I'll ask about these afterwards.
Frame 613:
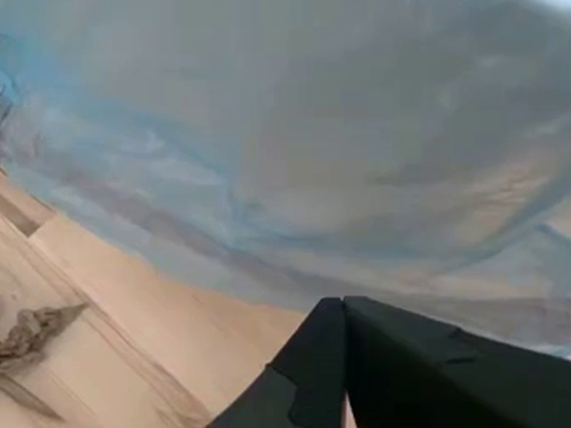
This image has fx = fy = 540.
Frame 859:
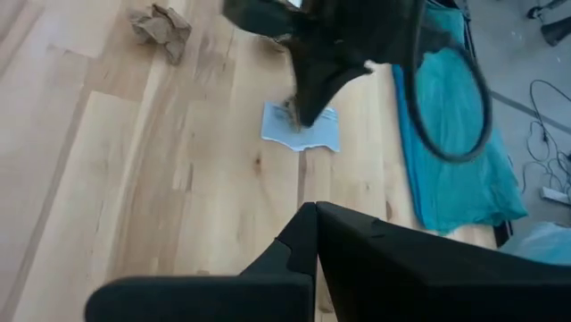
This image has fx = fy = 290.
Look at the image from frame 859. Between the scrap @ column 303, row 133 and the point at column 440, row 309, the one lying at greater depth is the scrap @ column 303, row 133.
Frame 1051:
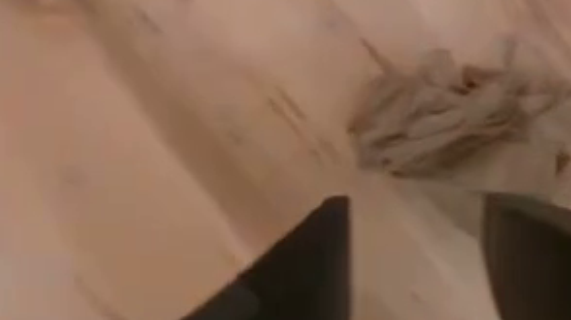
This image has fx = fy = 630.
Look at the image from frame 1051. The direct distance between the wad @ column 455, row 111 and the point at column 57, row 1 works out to 13 cm.
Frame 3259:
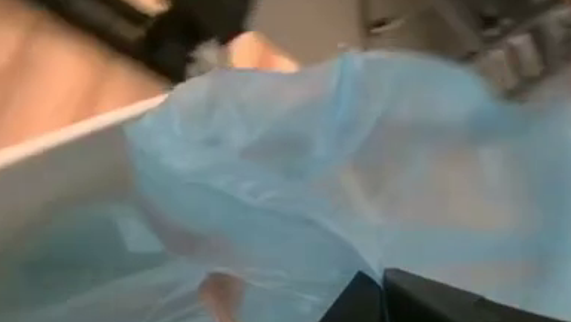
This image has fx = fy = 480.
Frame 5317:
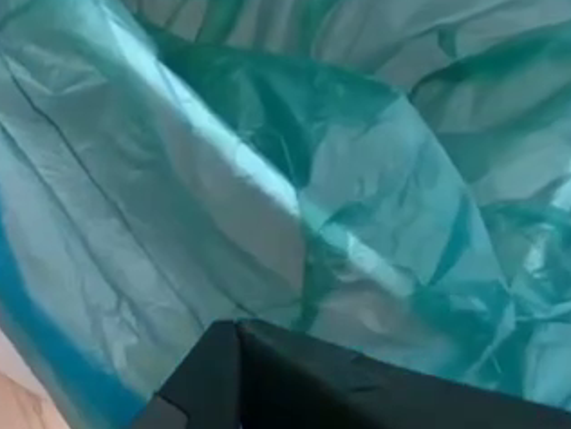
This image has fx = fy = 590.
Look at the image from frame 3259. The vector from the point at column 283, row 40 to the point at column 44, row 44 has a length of 179 cm.
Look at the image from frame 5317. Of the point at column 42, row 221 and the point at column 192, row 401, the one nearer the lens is the point at column 192, row 401.
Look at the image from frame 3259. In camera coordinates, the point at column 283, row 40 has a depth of 224 cm.
